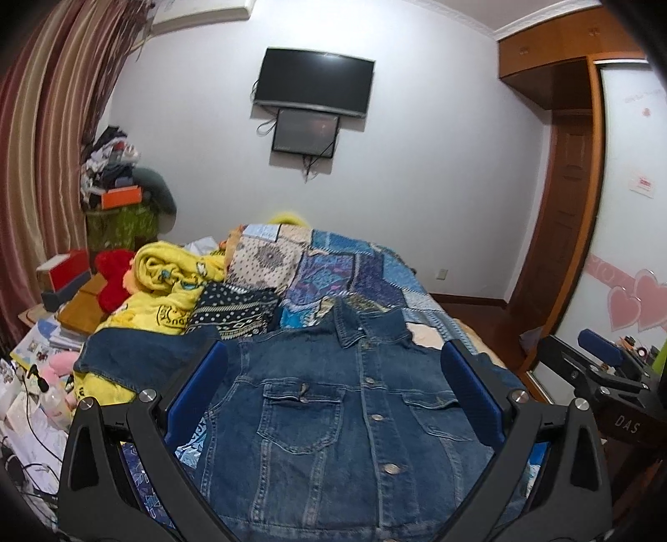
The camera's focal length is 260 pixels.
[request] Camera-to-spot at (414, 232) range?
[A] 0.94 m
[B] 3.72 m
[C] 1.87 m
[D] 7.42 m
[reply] C
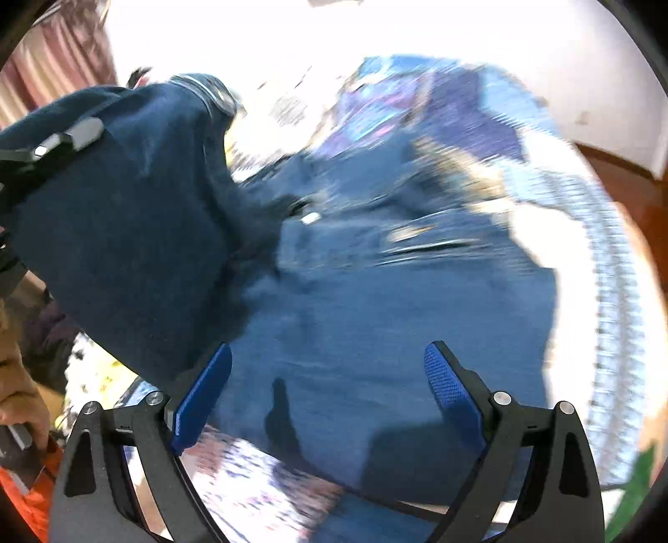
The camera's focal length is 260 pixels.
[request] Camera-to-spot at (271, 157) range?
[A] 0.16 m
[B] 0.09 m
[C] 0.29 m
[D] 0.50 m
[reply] D
